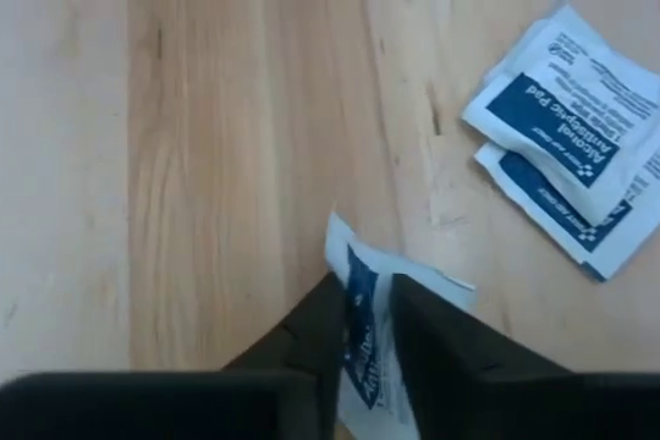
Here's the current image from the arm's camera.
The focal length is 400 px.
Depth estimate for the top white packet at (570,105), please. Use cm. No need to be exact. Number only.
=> 9
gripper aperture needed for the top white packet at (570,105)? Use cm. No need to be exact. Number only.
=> 4
